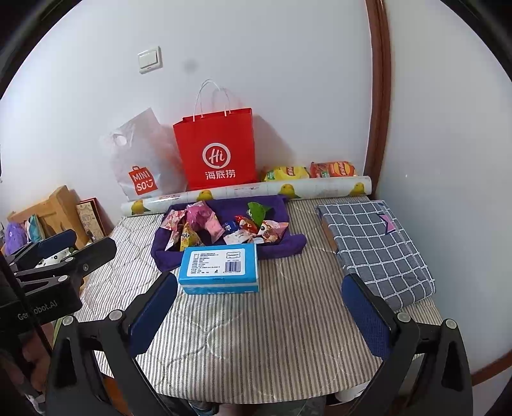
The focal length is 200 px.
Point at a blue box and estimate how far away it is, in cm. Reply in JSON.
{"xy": [219, 267], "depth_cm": 35.9}
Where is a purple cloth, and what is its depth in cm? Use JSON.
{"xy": [282, 246], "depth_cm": 42.6}
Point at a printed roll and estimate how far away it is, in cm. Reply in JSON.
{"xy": [250, 190], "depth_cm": 57.9}
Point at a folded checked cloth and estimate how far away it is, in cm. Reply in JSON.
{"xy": [374, 246], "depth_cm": 41.1}
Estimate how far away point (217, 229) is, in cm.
47.5
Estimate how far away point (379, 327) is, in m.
0.064
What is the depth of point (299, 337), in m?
0.298
